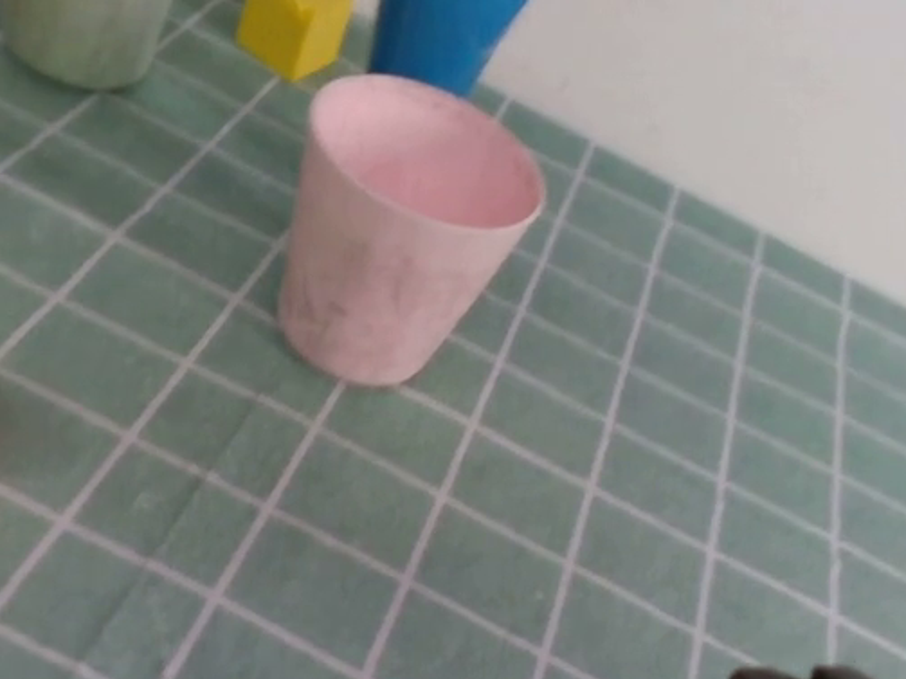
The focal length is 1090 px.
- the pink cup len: 10.2 cm.
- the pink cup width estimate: 7.1 cm.
